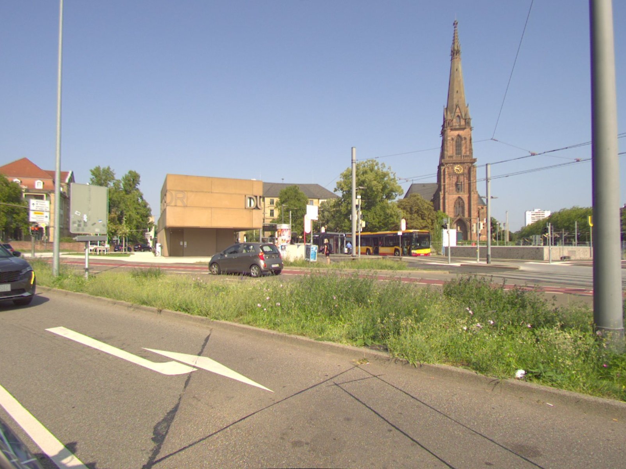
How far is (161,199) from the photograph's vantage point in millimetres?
42579

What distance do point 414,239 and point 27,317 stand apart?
36.4 meters

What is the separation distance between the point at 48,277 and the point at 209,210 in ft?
76.4

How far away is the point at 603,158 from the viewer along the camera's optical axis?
15.9 ft

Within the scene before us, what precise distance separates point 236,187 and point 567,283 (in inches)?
1154

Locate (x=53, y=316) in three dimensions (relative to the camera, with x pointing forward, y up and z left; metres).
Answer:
(7.62, -1.58, 5.13)

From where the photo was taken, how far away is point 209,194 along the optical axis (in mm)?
36963

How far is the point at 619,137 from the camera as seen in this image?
474 centimetres

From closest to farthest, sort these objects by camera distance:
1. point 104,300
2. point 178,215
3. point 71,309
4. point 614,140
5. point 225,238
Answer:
point 614,140
point 71,309
point 104,300
point 178,215
point 225,238

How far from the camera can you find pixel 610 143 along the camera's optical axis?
15.7 ft

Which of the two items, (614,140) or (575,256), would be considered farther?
(575,256)

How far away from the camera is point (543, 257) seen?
38.1 meters

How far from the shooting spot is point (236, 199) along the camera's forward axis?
3799cm

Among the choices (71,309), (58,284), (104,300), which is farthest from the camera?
(58,284)

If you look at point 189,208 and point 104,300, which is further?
point 189,208

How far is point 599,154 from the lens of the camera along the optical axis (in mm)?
4895

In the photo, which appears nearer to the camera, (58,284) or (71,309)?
(71,309)

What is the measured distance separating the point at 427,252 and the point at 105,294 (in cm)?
3642

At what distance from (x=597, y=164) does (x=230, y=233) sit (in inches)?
1526

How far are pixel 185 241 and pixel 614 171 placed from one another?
3834 cm

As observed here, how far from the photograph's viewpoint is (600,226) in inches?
194

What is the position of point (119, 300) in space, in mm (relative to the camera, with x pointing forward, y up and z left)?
(8608, -1432, 4304)

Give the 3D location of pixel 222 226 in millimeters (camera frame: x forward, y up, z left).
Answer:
(37363, 790, 8751)
